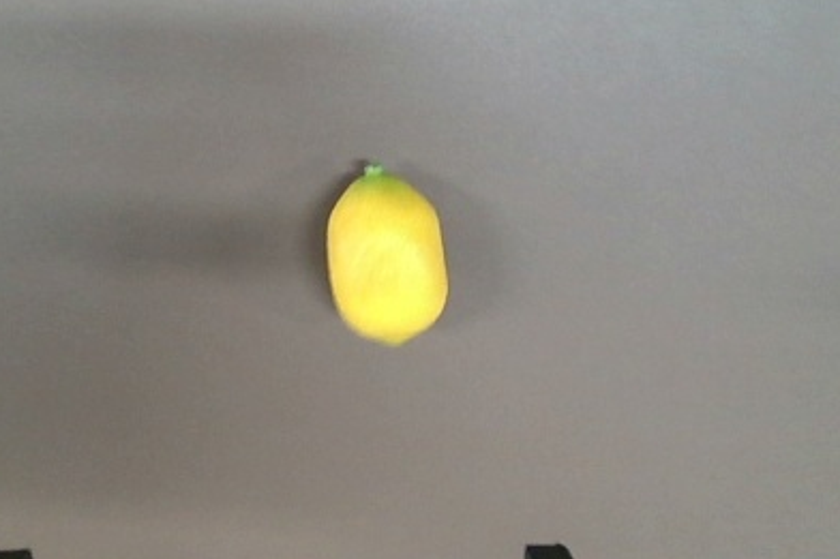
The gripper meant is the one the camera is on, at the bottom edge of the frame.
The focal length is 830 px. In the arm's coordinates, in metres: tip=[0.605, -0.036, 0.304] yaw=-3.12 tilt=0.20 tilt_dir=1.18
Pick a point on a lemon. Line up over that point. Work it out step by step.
Lemon: pixel (386, 258)
Going straight down, the gripper lands at: (350, 226)
Offset right in the image: about 0.018 m
Offset up in the image: about -0.014 m
Image right, in the arm's axes = (cos(yaw), sin(yaw)) = (cos(-3.12), sin(-3.12)) = (-1.000, -0.022)
Image up, in the arm's axes = (-sin(yaw), cos(yaw)) = (0.022, -1.000)
Move = offset right * image right + offset up * image up = 0.018 * (-1.000, -0.022) + (-0.014) * (0.022, -1.000) = (-0.018, 0.014) m
Goal = tip + move = (0.605, -0.036) + (-0.018, 0.014) = (0.587, -0.022) m
Distance to move = sqrt((-0.018)^2 + 0.014^2) = 0.023 m
Lined up before moving (within 0.02 m)? 0.023 >= 0.02, so no
